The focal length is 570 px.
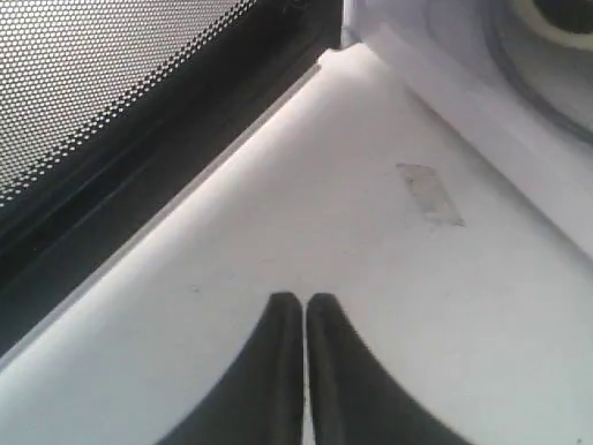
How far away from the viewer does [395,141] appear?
1.148ft

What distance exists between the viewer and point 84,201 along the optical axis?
0.288 metres

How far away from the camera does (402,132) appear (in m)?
0.354

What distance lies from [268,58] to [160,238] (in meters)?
0.127

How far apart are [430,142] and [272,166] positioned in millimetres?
99

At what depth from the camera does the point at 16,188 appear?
266 millimetres

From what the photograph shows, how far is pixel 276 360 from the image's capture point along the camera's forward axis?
0.293 ft

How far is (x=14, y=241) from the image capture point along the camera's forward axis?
0.274m

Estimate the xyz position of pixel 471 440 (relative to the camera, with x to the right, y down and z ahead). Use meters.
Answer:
(0.076, 0.095, 0.258)

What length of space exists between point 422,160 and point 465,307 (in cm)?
9.4

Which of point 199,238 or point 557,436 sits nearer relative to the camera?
point 557,436

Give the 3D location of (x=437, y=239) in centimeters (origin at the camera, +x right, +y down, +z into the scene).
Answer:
(7.7, 0.9, 31.3)

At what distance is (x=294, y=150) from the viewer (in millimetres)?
348

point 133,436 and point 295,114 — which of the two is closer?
point 133,436

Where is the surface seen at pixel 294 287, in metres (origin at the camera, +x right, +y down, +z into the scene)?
(-0.001, 0.034, 0.299)

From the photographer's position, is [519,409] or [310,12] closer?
[519,409]

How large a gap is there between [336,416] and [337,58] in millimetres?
346

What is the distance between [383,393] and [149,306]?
0.229 meters

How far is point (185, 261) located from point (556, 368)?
191 mm

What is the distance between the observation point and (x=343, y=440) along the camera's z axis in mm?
70

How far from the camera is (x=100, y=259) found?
0.300 meters
